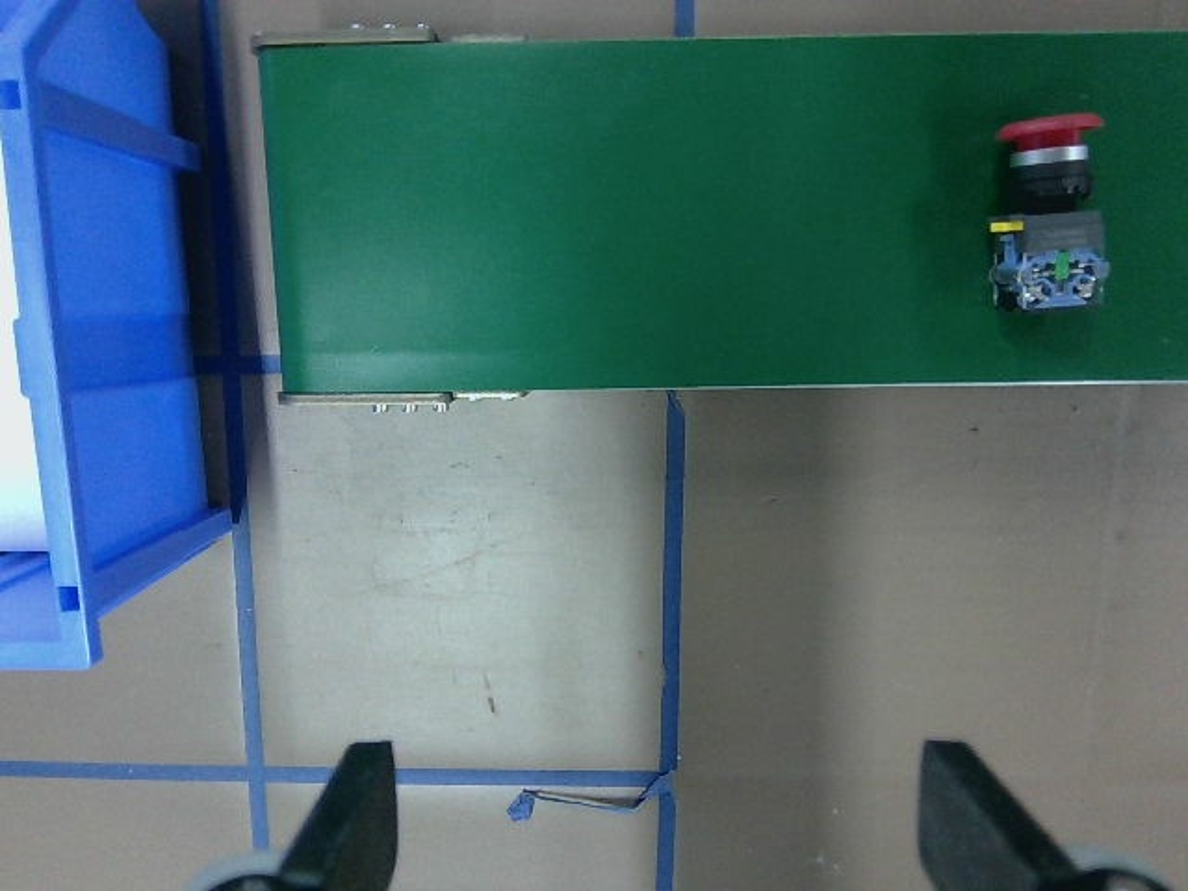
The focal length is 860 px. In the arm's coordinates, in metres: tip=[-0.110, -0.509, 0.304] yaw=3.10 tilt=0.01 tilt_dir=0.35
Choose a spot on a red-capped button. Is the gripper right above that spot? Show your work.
Red-capped button: at (1058, 130)
Going straight down, the gripper lands at: (631, 487)
Error right in the picture ≈ 0.178 m
Error up in the picture ≈ 0.163 m
Picture right, in the arm's axes = (cos(yaw), sin(yaw)) = (cos(3.10), sin(3.10)) = (-0.999, 0.042)
Picture up, in the arm's axes = (-sin(yaw), cos(yaw)) = (-0.042, -0.999)
Move = error right × picture right + error up × picture up = 0.178 × (-0.999, 0.042) + 0.163 × (-0.042, -0.999) = (-0.185, -0.155) m
Target = tip + move = (-0.110, -0.509) + (-0.185, -0.155) = (-0.295, -0.664) m
Distance to move = √((-0.185)² + (-0.155)²) = 0.241 m
Lined up (within 0.02 m)? 0.241 ≥ 0.02, so no
